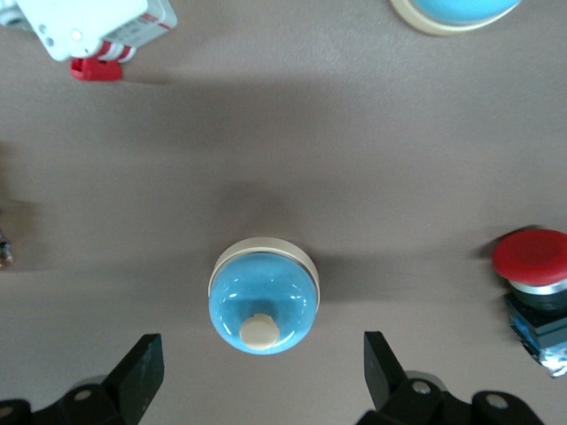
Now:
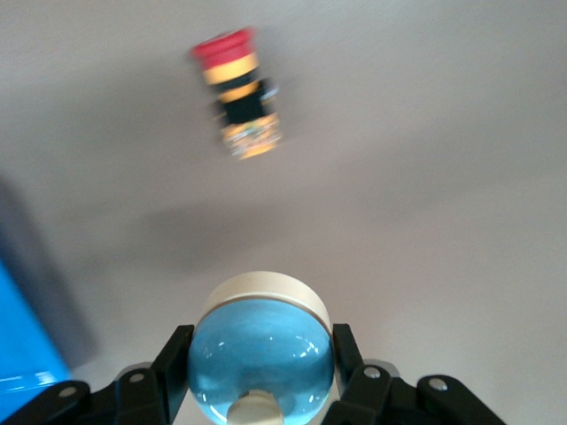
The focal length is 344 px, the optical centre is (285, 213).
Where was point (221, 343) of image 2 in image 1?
moved
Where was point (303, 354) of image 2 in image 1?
moved
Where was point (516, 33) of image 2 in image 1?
[326, 207]
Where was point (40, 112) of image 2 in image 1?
out of view
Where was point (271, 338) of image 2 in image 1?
moved
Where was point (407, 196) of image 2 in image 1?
[194, 366]
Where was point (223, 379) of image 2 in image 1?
moved
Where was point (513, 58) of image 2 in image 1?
[325, 237]
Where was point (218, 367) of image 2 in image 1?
moved
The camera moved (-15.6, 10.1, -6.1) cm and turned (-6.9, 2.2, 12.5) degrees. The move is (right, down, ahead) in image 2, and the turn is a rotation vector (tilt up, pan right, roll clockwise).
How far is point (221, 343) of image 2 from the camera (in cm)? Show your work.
In image 1: it moved, so can't triangulate
Depth: about 12.3 cm
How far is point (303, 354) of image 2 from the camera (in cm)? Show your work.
In image 1: it moved, so can't triangulate
Depth: about 12.4 cm
